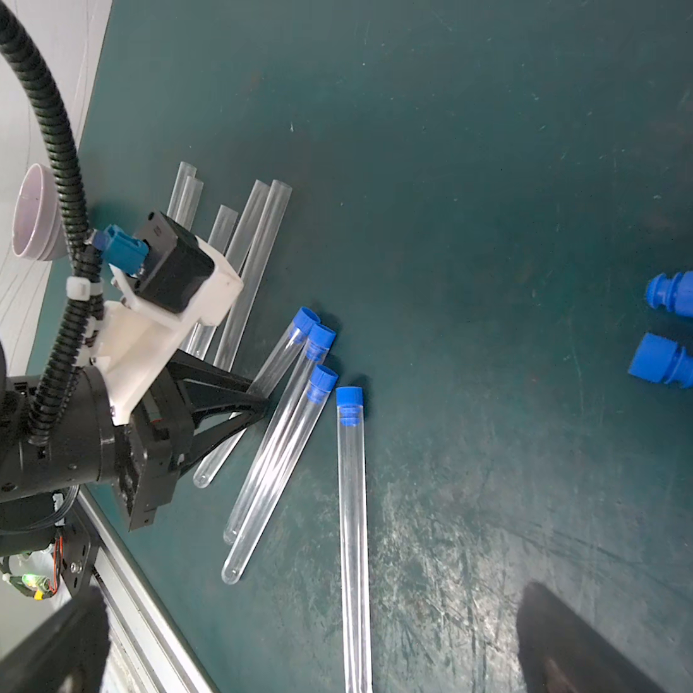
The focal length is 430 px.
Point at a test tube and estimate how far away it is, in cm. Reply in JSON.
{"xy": [323, 377], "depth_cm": 26.6}
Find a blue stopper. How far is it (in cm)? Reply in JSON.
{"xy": [664, 364], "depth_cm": 15.7}
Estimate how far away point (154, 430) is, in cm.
22.5
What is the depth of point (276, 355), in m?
0.304
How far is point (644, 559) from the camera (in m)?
0.164
